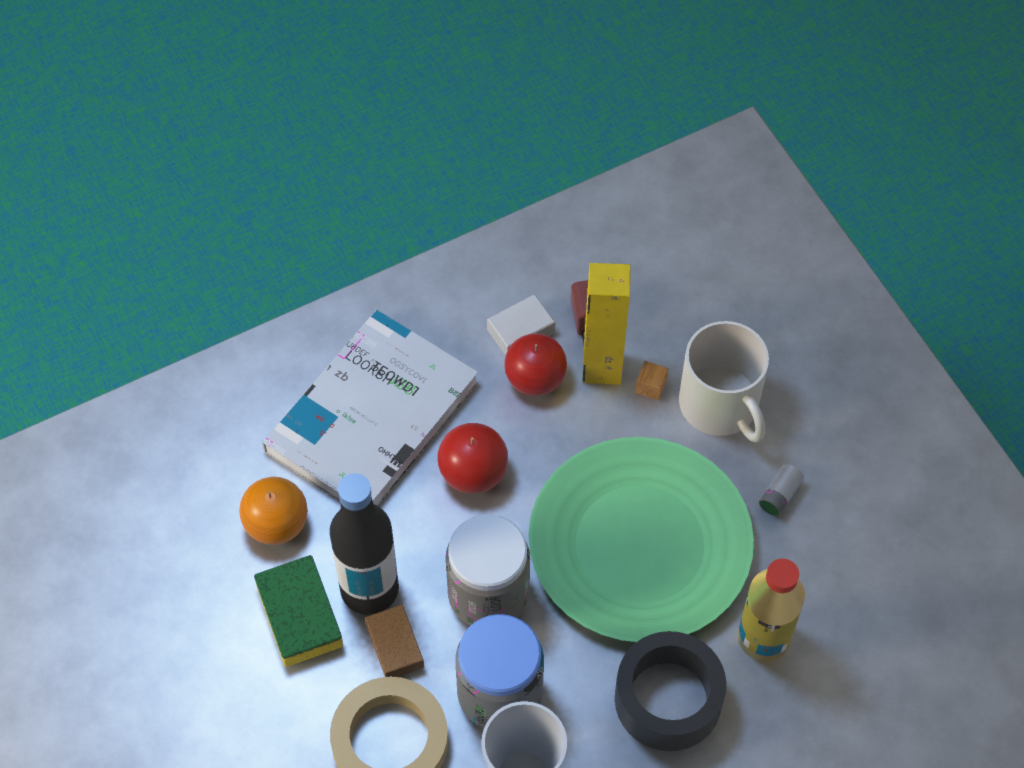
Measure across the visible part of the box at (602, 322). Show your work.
True size ≈ 4.2 cm
Edges: (585, 322), (626, 324)
Size in pixels = √((626 − 585)² + (324 − 322)²) = 41 px
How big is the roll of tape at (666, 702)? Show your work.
True size ≈ 11.5 cm
Edges: (655, 748), (684, 633)
Size in pixels = √((684 − 655)² + (748 − 633)²) = 119 px
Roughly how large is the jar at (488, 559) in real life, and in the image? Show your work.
True size ≈ 10.0 cm
Edges: (488, 514), (488, 615)
Size in pixels = 615 − 514 = 101 px
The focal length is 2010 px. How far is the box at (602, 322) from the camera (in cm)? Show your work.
Distance from the camera = focal length × true size / size in pixels = 2010 × 4.2 / 41 = 205.9 cm
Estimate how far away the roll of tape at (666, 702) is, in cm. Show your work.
Distance from the camera = focal length × true size / size in pixels = 2010 × 11.5 / 119 = 194.2 cm
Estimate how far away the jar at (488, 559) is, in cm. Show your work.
Distance from the camera = focal length × true size / size in pixels = 2010 × 10.0 / 101 = 199.0 cm
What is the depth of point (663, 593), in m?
2.033
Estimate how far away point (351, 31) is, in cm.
335.8
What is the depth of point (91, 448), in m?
2.116
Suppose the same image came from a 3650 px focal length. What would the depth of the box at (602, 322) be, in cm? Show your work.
Distance from the camera = focal length × true size / size in pixels = 3650 × 4.2 / 41 = 373.9 cm
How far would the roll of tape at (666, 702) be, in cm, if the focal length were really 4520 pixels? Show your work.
Distance from the camera = focal length × true size / size in pixels = 4520 × 11.5 / 119 = 436.8 cm
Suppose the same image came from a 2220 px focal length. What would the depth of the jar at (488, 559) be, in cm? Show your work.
Distance from the camera = focal length × true size / size in pixels = 2220 × 10.0 / 101 = 219.8 cm
